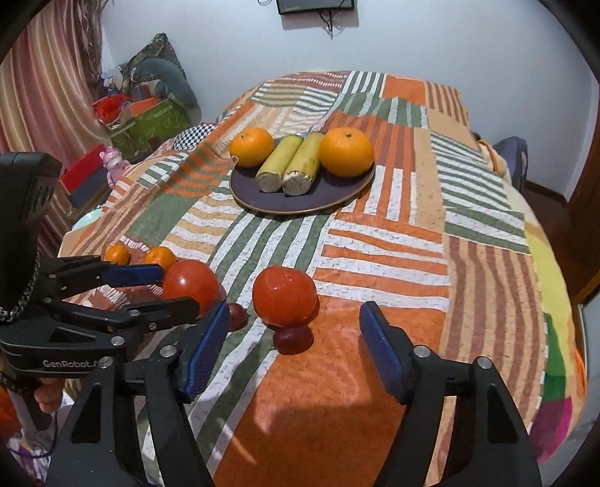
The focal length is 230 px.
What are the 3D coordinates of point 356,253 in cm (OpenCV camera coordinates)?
(5.5, 0.4, 19.7)

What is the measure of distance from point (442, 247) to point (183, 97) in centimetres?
169.9

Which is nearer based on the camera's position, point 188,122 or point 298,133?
point 298,133

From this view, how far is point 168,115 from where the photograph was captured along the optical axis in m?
1.227

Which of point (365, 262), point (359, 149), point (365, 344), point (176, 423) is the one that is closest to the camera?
point (176, 423)

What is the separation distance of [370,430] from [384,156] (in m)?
0.327

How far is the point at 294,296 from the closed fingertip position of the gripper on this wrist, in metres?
0.020

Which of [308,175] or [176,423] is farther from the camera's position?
[308,175]

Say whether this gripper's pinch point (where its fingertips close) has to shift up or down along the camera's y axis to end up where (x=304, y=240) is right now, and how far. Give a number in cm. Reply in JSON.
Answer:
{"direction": "up", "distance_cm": 4.4}

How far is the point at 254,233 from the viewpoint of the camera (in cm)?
24.0

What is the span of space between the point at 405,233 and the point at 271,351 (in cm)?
16.4

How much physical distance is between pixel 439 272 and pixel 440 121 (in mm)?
413

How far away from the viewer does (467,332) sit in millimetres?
135

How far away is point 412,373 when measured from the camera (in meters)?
0.063

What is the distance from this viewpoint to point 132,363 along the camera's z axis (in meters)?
0.064

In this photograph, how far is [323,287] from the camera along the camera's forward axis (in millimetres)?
183

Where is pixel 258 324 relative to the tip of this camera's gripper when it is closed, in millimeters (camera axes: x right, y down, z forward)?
(-27, 22, 41)

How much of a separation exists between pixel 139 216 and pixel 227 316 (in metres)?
0.299

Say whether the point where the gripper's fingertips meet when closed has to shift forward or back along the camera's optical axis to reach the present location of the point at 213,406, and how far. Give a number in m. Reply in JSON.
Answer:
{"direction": "back", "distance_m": 0.018}

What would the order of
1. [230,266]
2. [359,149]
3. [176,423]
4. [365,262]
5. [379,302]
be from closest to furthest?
[176,423] < [379,302] < [365,262] < [230,266] < [359,149]

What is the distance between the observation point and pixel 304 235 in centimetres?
22.3

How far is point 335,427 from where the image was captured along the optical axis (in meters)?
0.100

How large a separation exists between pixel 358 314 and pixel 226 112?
2.289ft

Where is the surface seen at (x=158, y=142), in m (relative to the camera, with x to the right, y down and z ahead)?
(-0.703, -0.553, 0.973)

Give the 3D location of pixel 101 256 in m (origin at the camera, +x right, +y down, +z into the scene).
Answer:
(-0.287, 0.012, 0.259)

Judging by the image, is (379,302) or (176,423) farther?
(379,302)

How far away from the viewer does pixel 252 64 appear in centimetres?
106.8
